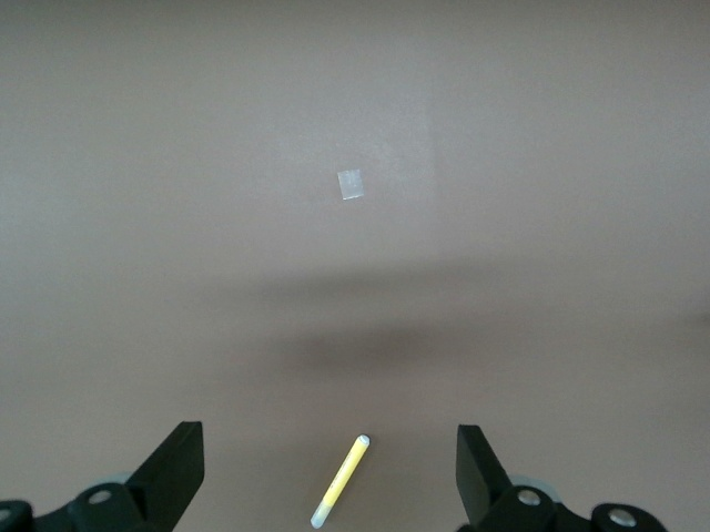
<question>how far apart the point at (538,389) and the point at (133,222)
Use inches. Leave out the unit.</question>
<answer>19.8</answer>
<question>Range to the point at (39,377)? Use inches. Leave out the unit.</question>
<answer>20.3</answer>
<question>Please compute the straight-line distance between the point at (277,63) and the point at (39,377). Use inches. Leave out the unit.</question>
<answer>18.3</answer>
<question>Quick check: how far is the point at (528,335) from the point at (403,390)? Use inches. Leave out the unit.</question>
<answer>6.2</answer>
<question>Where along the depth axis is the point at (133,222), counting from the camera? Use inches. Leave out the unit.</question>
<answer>19.0</answer>
